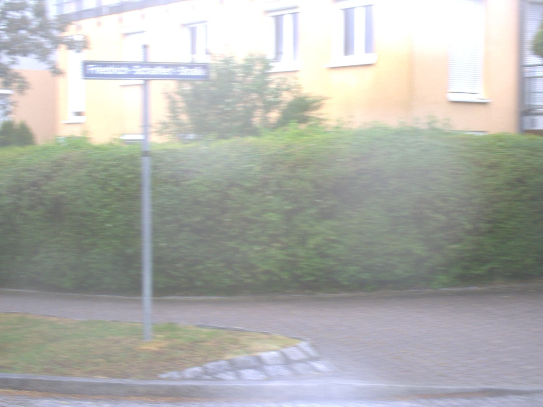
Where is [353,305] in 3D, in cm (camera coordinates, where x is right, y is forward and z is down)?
(101, 1429, 124)

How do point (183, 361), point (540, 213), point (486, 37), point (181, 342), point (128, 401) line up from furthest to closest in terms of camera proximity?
point (486, 37) > point (540, 213) > point (181, 342) > point (183, 361) > point (128, 401)

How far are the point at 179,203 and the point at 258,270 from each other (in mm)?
1480

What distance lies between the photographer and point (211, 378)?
28.1ft

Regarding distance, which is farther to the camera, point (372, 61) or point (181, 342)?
point (372, 61)

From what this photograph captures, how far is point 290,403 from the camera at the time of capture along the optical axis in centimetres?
811

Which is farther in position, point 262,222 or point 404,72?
point 404,72

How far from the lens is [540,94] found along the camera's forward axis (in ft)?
75.1

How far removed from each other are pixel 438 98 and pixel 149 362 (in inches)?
525

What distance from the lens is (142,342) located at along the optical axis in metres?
9.78

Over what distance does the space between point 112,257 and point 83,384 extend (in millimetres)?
8868

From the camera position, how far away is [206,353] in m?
9.24

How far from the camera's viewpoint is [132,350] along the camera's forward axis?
9.48 m

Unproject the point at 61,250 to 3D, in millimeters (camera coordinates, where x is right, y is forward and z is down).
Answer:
(-3309, 18347, 735)

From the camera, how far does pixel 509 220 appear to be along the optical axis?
14.8m

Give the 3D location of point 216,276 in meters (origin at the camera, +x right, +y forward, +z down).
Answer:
(-0.77, 16.23, 1.02)

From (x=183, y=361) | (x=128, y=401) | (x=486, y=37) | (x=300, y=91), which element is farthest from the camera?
(x=486, y=37)

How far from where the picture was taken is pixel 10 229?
1953 centimetres

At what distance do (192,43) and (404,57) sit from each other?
25.3 ft

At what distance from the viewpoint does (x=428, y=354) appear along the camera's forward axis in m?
10.2

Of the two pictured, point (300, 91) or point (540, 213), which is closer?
point (540, 213)

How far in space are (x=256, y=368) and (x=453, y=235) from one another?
6.95 m

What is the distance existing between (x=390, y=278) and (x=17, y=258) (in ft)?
24.0
